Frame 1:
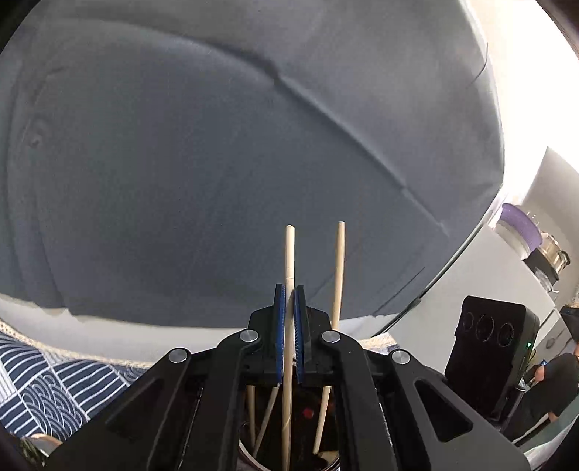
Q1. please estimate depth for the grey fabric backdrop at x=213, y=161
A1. ~15 cm

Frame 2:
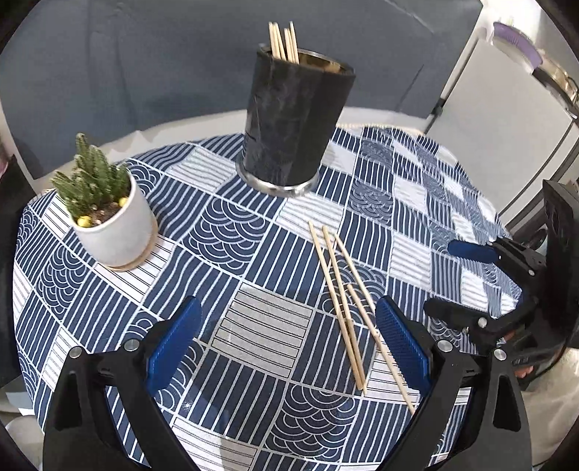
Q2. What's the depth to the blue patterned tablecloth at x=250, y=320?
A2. ~19 cm

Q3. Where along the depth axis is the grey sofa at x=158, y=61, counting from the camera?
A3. ~21 cm

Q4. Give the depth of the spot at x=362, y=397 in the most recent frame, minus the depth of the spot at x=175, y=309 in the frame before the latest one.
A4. -7 cm

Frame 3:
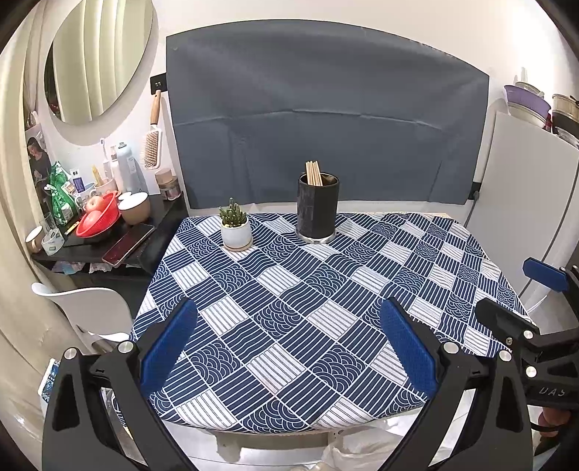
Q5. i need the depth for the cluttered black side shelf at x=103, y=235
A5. ~49 cm

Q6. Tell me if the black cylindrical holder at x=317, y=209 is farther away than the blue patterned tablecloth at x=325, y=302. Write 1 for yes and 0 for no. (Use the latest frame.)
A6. 1

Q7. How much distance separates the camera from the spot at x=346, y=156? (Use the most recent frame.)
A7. ~69 cm

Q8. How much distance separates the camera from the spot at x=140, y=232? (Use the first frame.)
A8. ~16 cm

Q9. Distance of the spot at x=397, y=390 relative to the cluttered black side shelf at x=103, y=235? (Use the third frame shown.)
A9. ~79 cm

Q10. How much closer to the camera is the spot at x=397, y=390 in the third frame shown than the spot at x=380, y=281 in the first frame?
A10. 15 cm

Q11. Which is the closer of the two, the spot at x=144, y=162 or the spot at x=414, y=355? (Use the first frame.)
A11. the spot at x=144, y=162

